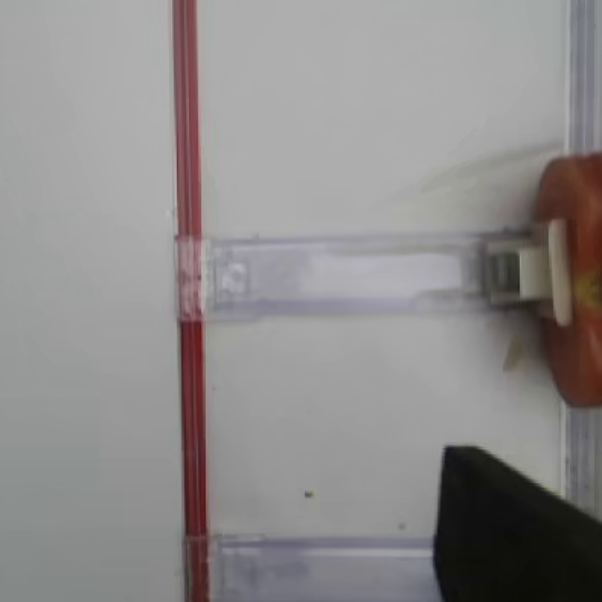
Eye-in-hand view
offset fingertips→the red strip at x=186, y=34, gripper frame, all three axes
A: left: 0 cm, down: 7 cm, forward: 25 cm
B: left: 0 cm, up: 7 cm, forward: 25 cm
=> B
